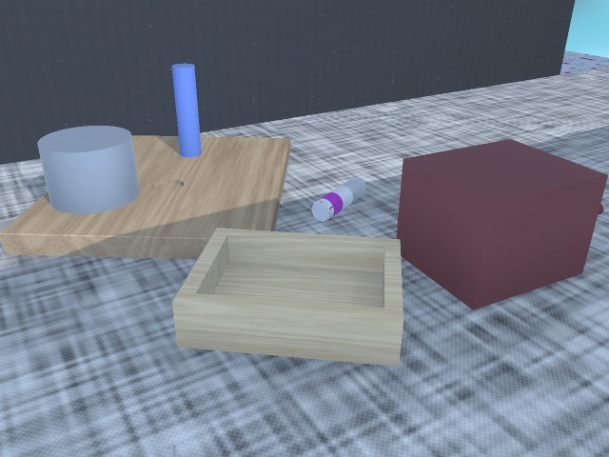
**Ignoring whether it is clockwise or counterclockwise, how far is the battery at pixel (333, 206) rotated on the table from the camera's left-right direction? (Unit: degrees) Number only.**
57

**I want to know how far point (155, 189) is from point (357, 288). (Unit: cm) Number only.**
16.7

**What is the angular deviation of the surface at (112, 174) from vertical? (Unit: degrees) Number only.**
0

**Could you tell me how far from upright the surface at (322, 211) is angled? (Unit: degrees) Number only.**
0

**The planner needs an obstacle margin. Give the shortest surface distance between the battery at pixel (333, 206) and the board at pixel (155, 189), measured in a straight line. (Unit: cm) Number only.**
2.2

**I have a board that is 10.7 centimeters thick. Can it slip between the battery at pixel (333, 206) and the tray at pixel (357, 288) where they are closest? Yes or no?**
no

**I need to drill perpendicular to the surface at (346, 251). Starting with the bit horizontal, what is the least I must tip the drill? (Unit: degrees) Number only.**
0

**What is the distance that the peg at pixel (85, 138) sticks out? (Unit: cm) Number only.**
3.9

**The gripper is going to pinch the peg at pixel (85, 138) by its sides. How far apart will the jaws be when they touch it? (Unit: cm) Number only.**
5.5

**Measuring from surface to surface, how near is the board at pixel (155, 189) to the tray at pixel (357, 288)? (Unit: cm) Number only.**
0.7

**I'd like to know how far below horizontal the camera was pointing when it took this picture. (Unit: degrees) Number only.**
27

